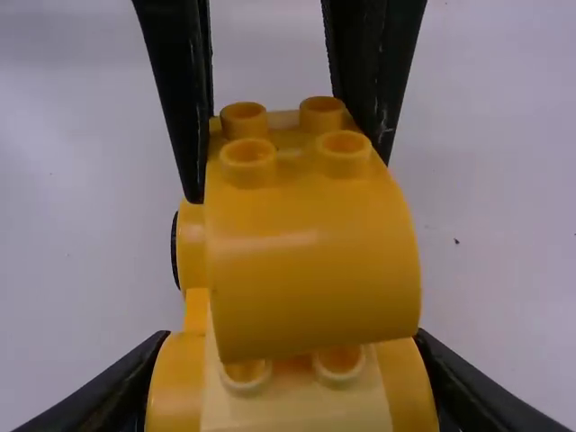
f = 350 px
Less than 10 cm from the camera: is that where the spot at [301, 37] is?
No
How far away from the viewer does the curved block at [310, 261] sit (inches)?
The camera is 2.1 in from the curved block at [310, 261].
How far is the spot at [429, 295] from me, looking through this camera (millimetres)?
It's 119 mm away.
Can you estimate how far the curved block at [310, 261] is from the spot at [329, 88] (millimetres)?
Estimated: 182 mm.
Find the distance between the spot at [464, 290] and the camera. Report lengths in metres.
The spot at [464, 290] sits about 0.121 m away.
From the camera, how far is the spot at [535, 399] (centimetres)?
It's 9.7 cm away.
